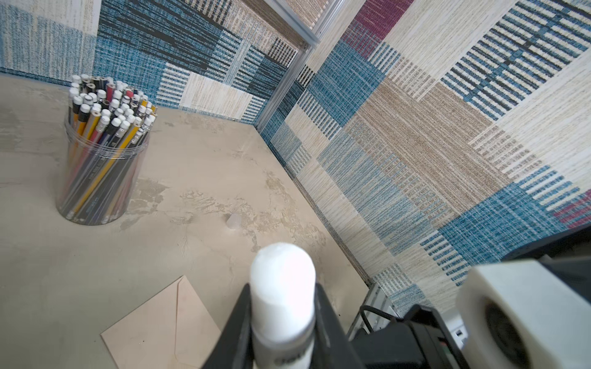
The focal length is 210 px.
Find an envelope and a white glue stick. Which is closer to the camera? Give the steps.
Envelope: at (167, 336), depth: about 27.7 cm
White glue stick: at (282, 268), depth: about 6.9 cm
Compare the depths: 6.9 < 27.7
Closer to the camera: white glue stick
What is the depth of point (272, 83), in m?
0.824
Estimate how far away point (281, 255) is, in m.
0.072
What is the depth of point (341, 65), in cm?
70.8
